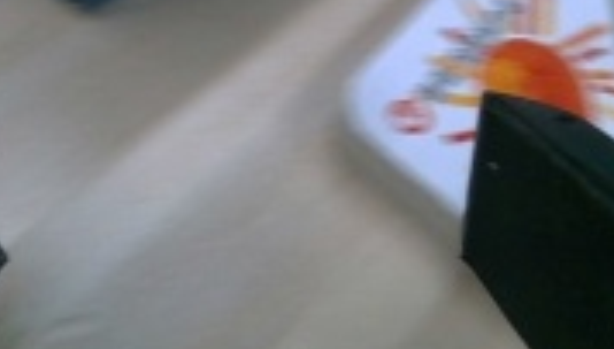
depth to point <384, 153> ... 13 cm
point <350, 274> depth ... 13 cm
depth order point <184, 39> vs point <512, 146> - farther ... point <184, 39>
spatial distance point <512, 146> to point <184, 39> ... 7 cm
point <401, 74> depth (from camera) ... 14 cm
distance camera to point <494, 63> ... 14 cm
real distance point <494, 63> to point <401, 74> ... 2 cm
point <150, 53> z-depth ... 14 cm
